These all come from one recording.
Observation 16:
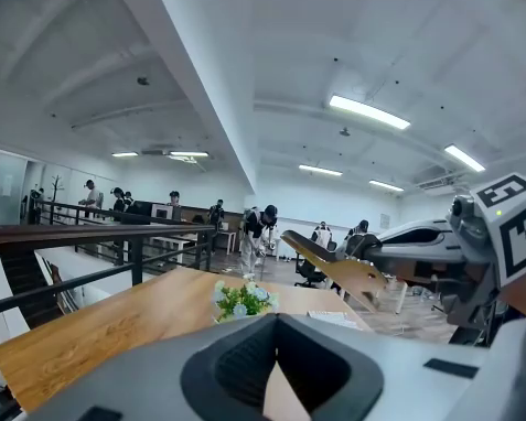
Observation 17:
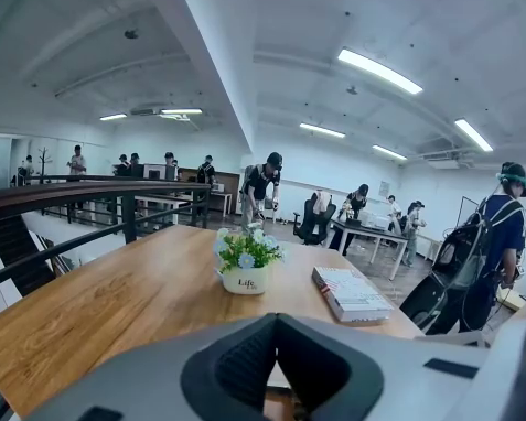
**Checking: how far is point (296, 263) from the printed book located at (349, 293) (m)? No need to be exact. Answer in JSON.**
{"estimate_m": 0.3}

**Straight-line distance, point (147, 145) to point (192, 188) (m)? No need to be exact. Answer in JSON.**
{"estimate_m": 4.4}

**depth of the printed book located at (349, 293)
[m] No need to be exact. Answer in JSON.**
{"estimate_m": 0.4}

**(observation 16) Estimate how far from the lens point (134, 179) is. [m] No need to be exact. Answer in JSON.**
{"estimate_m": 4.8}

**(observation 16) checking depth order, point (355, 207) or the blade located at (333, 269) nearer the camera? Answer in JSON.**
{"estimate": "blade located at (333, 269)"}

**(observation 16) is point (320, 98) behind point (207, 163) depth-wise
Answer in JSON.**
{"estimate": false}

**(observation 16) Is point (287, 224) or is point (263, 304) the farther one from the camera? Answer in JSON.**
{"estimate": "point (287, 224)"}

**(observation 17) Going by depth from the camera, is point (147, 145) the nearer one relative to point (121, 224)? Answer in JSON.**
{"estimate": false}

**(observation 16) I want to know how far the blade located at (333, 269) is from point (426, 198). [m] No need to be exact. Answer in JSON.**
{"estimate_m": 5.9}

